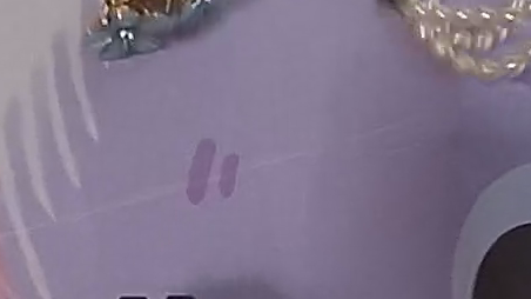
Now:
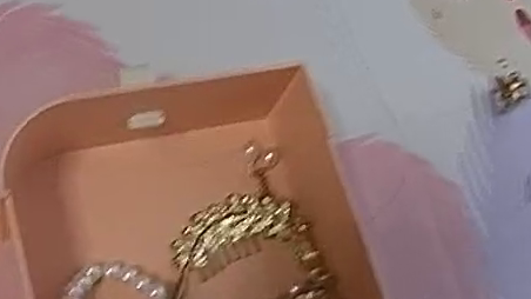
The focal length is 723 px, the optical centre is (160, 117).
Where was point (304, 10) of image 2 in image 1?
out of view
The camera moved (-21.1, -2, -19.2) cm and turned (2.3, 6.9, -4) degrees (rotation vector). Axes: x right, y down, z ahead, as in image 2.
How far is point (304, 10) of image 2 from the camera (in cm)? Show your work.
In image 1: out of view, so can't triangulate
Estimated depth ≈ 37.9 cm
